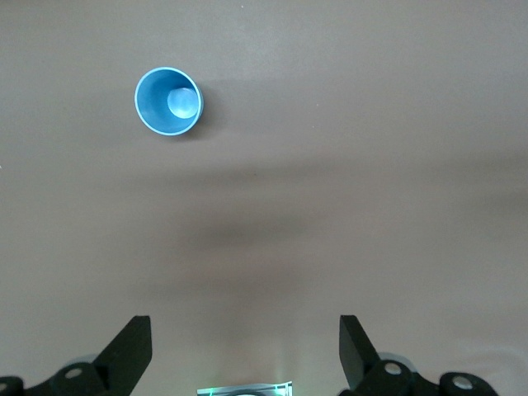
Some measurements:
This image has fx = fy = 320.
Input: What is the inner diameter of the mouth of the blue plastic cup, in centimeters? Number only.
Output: 7.6
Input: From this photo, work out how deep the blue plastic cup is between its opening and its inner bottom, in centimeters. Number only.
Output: 8.1
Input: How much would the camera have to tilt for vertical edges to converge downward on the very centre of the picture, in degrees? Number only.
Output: 18
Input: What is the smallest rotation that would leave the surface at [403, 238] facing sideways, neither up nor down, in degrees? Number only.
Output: 90
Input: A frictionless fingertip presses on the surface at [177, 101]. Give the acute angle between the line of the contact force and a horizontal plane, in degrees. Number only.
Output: 86
